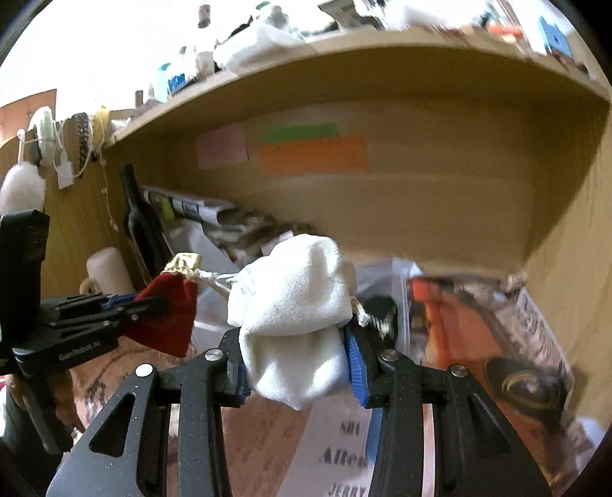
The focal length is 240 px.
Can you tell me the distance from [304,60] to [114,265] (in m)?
0.435

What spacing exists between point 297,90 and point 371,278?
0.290 meters

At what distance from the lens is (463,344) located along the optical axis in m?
0.250

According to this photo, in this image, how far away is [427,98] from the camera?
0.873ft

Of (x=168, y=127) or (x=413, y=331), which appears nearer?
(x=413, y=331)

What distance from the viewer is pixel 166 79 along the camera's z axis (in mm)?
302

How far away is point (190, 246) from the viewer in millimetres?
392

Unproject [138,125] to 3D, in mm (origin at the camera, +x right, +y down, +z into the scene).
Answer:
(-236, -186, 243)

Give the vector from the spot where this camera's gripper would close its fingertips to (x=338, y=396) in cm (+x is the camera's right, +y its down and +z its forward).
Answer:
(3.9, 11.8, 9.1)

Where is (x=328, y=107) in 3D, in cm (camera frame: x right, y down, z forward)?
(4.6, -24.6, 34.0)

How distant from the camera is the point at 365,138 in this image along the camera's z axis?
342 mm

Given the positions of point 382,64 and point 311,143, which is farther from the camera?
point 311,143

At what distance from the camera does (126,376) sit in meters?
0.235

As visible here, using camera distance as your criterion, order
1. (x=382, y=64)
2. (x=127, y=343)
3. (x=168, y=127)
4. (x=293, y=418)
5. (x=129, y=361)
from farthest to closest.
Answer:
(x=168, y=127) > (x=127, y=343) > (x=129, y=361) > (x=293, y=418) > (x=382, y=64)

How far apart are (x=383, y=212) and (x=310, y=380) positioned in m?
0.355

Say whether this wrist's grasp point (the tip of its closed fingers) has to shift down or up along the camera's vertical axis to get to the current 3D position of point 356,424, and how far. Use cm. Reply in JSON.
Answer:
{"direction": "down", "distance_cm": 13.4}

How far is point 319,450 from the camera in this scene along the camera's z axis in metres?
0.163

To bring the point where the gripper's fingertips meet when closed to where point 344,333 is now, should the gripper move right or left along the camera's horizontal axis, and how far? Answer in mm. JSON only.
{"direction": "right", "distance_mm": 18}

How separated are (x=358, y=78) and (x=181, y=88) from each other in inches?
8.00

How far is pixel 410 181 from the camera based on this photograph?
13.51 inches

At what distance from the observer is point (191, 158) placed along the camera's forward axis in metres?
0.495

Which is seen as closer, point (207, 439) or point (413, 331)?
point (207, 439)

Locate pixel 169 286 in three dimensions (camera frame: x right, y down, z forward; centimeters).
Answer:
(-11.1, 2.8, 17.6)

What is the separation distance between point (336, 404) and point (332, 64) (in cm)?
33.6

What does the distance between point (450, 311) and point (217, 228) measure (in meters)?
0.421

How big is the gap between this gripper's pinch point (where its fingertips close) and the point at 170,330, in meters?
0.124

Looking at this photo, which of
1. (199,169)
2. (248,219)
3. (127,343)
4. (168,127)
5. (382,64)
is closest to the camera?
(382,64)
